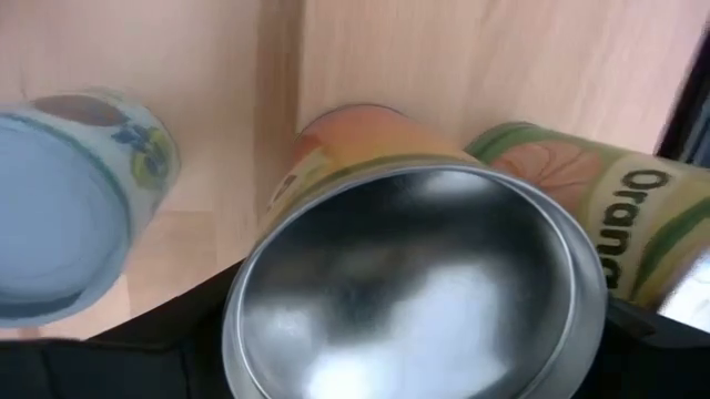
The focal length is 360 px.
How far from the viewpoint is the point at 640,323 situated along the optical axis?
6.3 centimetres

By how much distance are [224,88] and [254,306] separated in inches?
5.22

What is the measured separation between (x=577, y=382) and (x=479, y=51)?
12.8 cm

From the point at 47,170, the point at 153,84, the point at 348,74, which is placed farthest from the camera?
the point at 153,84

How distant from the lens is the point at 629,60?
17.2 centimetres

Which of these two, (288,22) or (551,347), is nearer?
(551,347)

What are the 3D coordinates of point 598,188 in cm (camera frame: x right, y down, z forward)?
(7.7, -0.4, 11.2)

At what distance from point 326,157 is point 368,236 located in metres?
0.020

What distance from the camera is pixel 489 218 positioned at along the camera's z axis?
0.073 m

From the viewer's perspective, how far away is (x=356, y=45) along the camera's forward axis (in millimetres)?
138

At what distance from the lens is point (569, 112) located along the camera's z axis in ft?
0.570

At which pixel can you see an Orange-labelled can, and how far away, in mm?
[621, 205], 104 mm

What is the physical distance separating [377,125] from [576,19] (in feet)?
0.400

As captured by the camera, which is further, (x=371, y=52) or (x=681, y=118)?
(x=681, y=118)

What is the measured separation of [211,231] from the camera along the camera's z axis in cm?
19.7

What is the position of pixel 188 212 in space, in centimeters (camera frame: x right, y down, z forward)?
(-8.7, 0.5, 19.0)

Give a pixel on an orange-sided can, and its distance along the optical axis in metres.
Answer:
[413, 289], 0.077 metres

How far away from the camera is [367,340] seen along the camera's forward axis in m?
0.078

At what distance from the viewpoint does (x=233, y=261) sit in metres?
0.207
